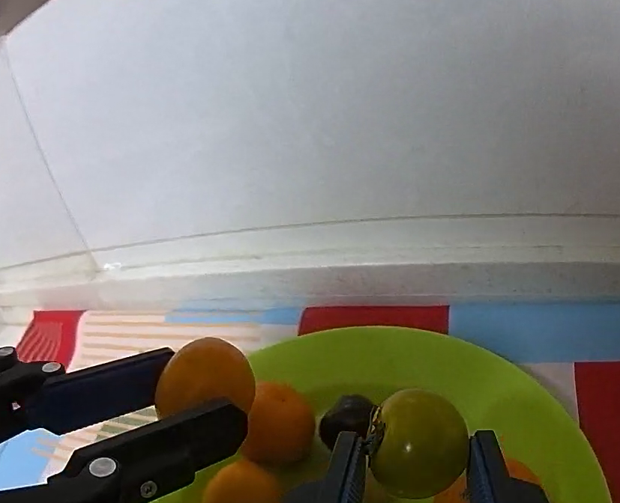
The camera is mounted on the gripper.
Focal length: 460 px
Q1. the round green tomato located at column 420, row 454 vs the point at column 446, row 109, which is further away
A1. the point at column 446, row 109

